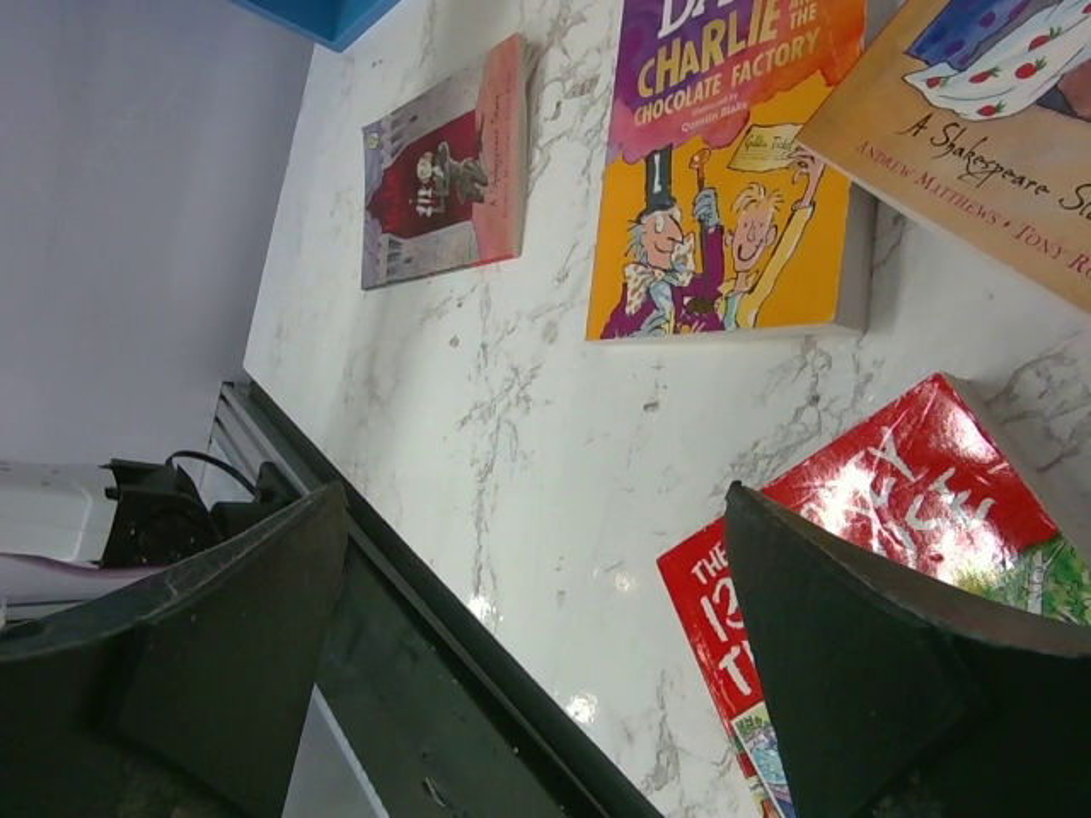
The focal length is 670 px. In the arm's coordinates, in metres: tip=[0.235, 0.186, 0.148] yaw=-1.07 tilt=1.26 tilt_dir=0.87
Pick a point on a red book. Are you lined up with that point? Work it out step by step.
Red book: at (917, 486)
Where the gripper would land if it went straight down: (820, 523)
Error right in the picture ≈ 0.042 m
Error up in the picture ≈ 0.008 m
Picture right, in the arm's axes = (cos(yaw), sin(yaw)) = (cos(-1.07), sin(-1.07)) = (0.480, -0.877)
Picture up, in the arm's axes = (-sin(yaw), cos(yaw)) = (0.877, 0.480)
Move = error right * picture right + error up * picture up = 0.042 * (0.480, -0.877) + 0.008 * (0.877, 0.480) = (0.027, -0.033) m
Target = tip + move = (0.235, 0.186) + (0.027, -0.033) = (0.262, 0.153) m
Length of the move = sqrt(0.027^2 + (-0.033)^2) = 0.043 m
Lined up (within 0.02 m)? 0.043 >= 0.02, so no
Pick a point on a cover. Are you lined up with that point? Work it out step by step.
Cover: at (445, 174)
Where the gripper would land if it went straight down: (820, 523)
Error right in the picture ≈ -0.224 m
Error up in the picture ≈ 0.240 m
Picture right, in the arm's axes = (cos(yaw), sin(yaw)) = (cos(-1.07), sin(-1.07)) = (0.480, -0.877)
Picture up, in the arm's axes = (-sin(yaw), cos(yaw)) = (0.877, 0.480)
Move = error right * picture right + error up * picture up = -0.224 * (0.480, -0.877) + 0.240 * (0.877, 0.480) = (0.103, 0.312) m
Target = tip + move = (0.235, 0.186) + (0.103, 0.312) = (0.338, 0.498) m
Length of the move = sqrt(0.103^2 + 0.312^2) = 0.329 m
Lined up (within 0.02 m)? 0.329 >= 0.02, so no
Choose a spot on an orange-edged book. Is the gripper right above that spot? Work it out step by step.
Orange-edged book: at (728, 230)
Where the gripper would land if it went straight down: (820, 523)
Error right in the picture ≈ -0.014 m
Error up in the picture ≈ 0.112 m
Picture right, in the arm's axes = (cos(yaw), sin(yaw)) = (cos(-1.07), sin(-1.07)) = (0.480, -0.877)
Picture up, in the arm's axes = (-sin(yaw), cos(yaw)) = (0.877, 0.480)
Move = error right * picture right + error up * picture up = -0.014 * (0.480, -0.877) + 0.112 * (0.877, 0.480) = (0.092, 0.066) m
Target = tip + move = (0.235, 0.186) + (0.092, 0.066) = (0.327, 0.252) m
Length of the move = sqrt(0.092^2 + 0.066^2) = 0.113 m
Lined up (within 0.02 m)? 0.113 >= 0.02, so no
